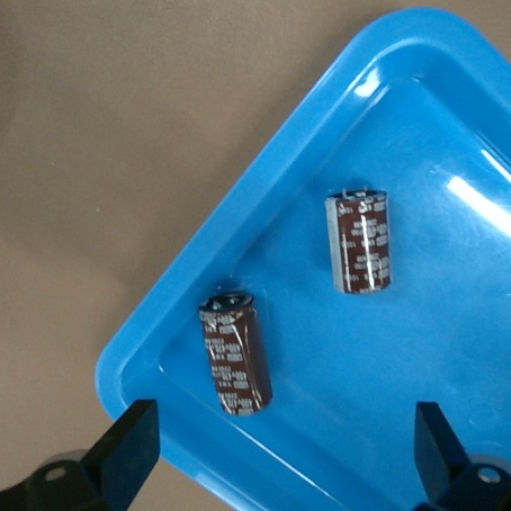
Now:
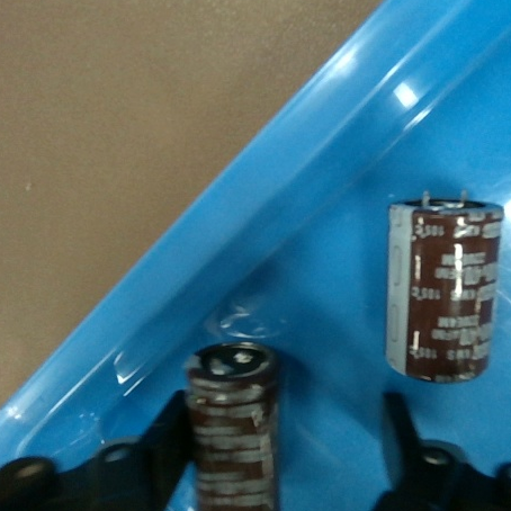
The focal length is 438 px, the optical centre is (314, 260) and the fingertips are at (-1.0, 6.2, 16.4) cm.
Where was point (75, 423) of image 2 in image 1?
[146, 358]
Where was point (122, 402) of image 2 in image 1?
[172, 341]
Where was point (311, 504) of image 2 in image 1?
[295, 389]
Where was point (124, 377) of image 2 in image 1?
[174, 324]
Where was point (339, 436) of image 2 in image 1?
[307, 338]
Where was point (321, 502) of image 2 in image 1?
[301, 386]
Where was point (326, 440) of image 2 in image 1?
[300, 343]
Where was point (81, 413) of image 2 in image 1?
[149, 350]
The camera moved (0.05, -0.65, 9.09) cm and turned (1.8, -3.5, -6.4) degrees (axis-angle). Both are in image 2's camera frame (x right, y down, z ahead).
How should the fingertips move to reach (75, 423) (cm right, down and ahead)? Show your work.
In image 1: (146, 358)
Lens distortion: small
Without the rotation = (146, 358) rotated by (-1.8, 3.5, 6.4) degrees = (165, 353)
Shift in x = 165 - 75 = 90 px
Pixels from centre = 165 - 314 = -149 px
Depth = (focal length * move right - pixels from centre * move ahead) / shift = (438 * 0.05 - (-149) * 9.09) / 90 = (21.9 - (-1354.41)) / 90 = 1376.31 / 90 = 15.3 cm
Right of the camera = (x - centre x) * depth / focal length = (75 - 314) * 15.3 / 438 = -8.3 cm
Down from the camera = (y - centre y) * depth / focal length = (423 - 260) * 15.3 / 438 = 5.7 cm
From the fingertips = (right, down, depth) - fingertips = (-8.3, 5.7, 15.3) - (-1.0, 6.2, 16.4) = (-7.3, -0.5, -1.1) cm
Is that point where the fingertips would close? no
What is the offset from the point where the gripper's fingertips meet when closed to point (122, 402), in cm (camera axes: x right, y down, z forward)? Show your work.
In image 1: (172, 341)
Lens distortion: small
Without the rotation = (172, 341) rotated by (-1.8, 3.5, 6.4) degrees = (192, 339)
Shift in x = 192 - 122 = 70 px
Pixels from centre = 192 - 314 = -122 px
Depth = (focal length * move right - pixels from centre * move ahead) / shift = (438 * 0.05 - (-122) * 9.09) / 70 = (21.9 - (-1108.98)) / 70 = 1130.88 / 70 = 16.2 cm
Right of the camera = (x - centre x) * depth / focal length = (122 - 314) * 16.2 / 438 = -7.1 cm
Down from the camera = (y - centre y) * depth / focal length = (402 - 260) * 16.2 / 438 = 5.3 cm
From the fingertips = (right, down, depth) - fingertips = (-7.1, 5.3, 16.2) - (-1.0, 6.2, 16.4) = (-6.1, -0.9, -0.2) cm
Is that point where the fingertips would close? no
